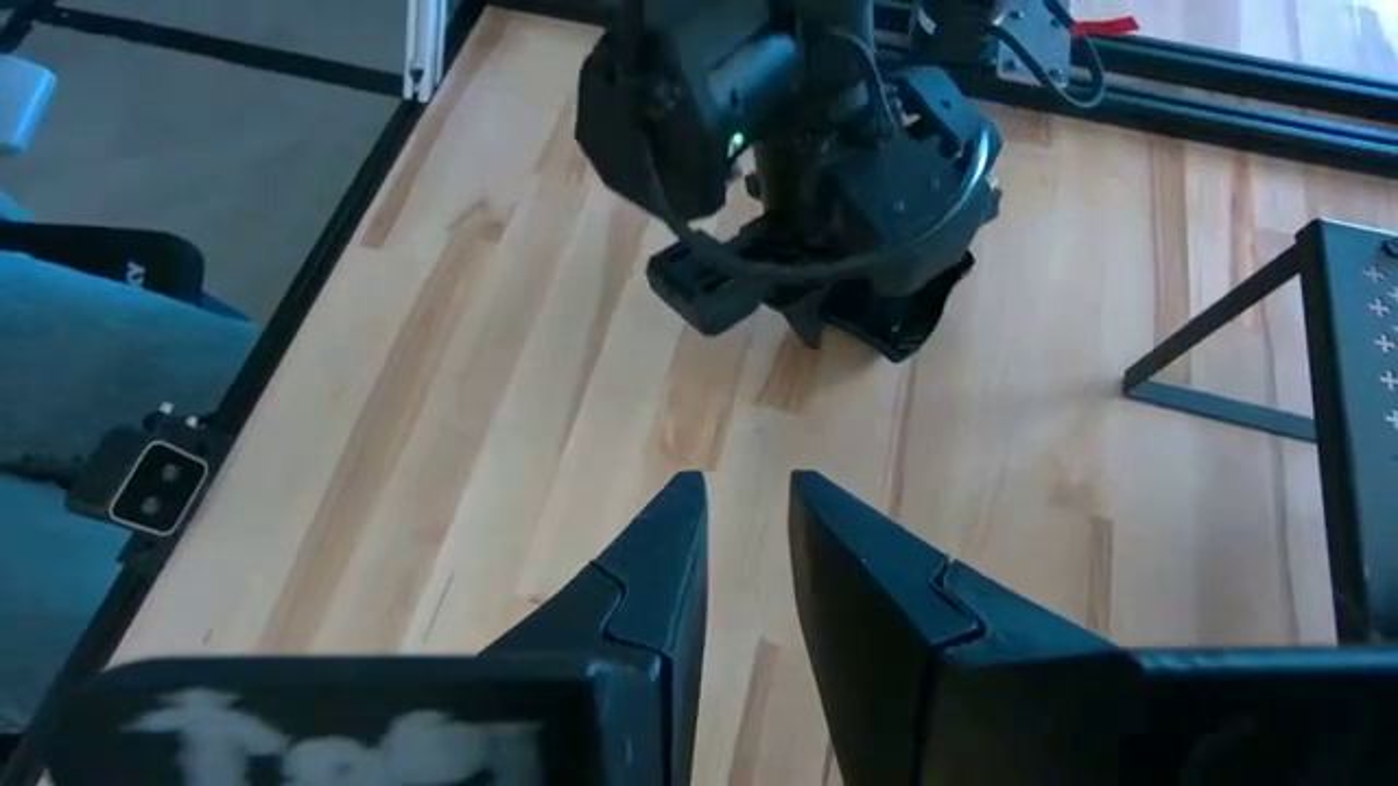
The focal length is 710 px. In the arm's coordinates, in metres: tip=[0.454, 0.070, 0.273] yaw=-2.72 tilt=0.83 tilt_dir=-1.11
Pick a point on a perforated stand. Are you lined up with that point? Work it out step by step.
Perforated stand: at (1342, 258)
Going straight down, the gripper lands at: (742, 679)
Gap right in the picture ~ 0.242 m
Gap up in the picture ~ 0.142 m
Picture right, in the arm's axes = (cos(yaw), sin(yaw)) = (cos(-2.72), sin(-2.72)) = (-0.912, -0.409)
Picture up, in the arm's axes = (-sin(yaw), cos(yaw)) = (0.409, -0.912)
Move = gap right * picture right + gap up * picture up = 0.242 * (-0.912, -0.409) + 0.142 * (0.409, -0.912) = (-0.163, -0.228) m
Goal = tip + move = (0.454, 0.070) + (-0.163, -0.228) = (0.291, -0.158) m
Length of the move = sqrt((-0.163)**2 + (-0.228)**2) = 0.280 m
Lined up (within 0.02 m)? 0.280 >= 0.02, so no
